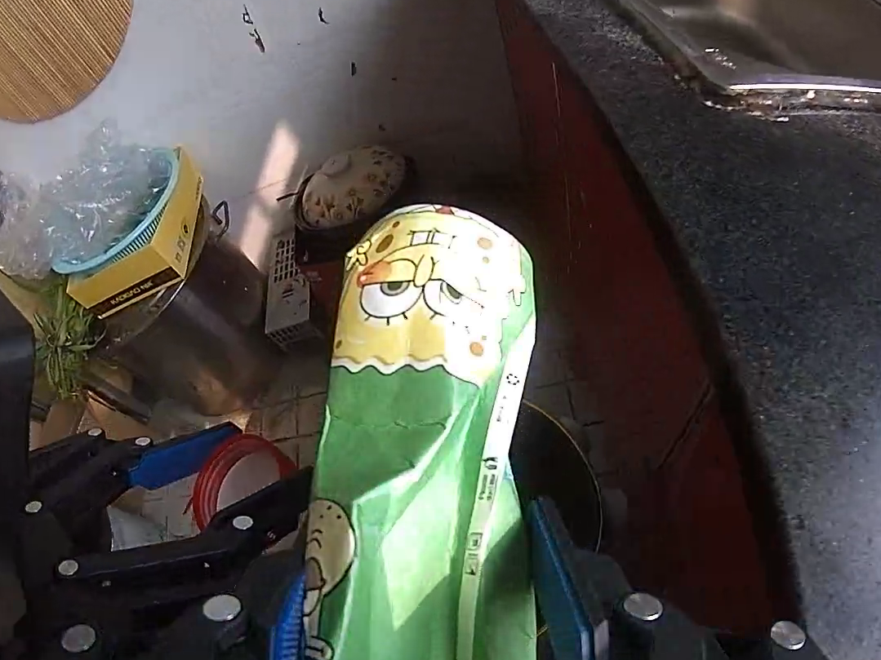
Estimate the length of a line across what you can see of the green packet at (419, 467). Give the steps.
Physical span ≈ 4.4 cm
Opposite edges: (315, 465), (509, 469)
Span in pixels = sqrt((509 - 315)^2 + (469 - 465)^2) = 194 px
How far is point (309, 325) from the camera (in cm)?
104.2
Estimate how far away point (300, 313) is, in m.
1.03
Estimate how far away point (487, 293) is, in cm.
12.9
